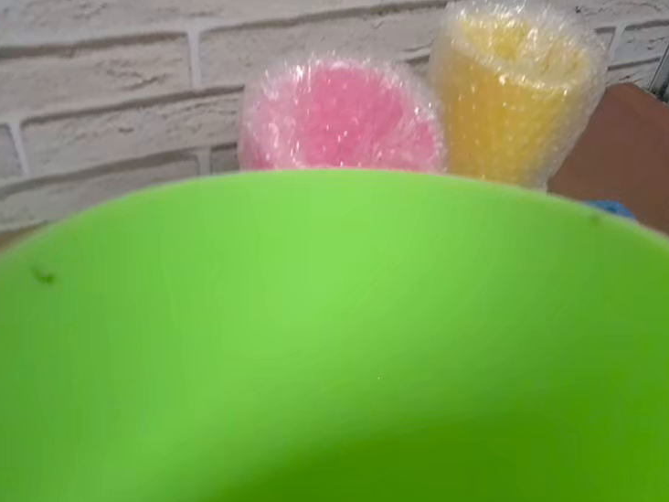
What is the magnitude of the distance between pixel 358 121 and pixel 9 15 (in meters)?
0.25

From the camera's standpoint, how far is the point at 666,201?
56.8 centimetres

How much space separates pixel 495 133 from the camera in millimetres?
342

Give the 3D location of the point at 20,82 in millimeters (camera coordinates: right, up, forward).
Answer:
(-210, 104, 431)

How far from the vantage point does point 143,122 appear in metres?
0.49

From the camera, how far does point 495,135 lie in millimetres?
343

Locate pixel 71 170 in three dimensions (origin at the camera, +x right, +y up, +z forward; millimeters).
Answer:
(-200, 56, 484)

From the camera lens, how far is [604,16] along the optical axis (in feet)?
2.17

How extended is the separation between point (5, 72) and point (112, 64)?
0.07 m

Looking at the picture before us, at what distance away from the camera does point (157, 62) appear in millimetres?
468

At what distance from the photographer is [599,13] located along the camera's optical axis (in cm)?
65.4

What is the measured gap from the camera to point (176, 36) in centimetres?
46.4

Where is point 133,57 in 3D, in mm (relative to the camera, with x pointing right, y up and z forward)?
(-143, 128, 457)

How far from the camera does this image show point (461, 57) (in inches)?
13.30
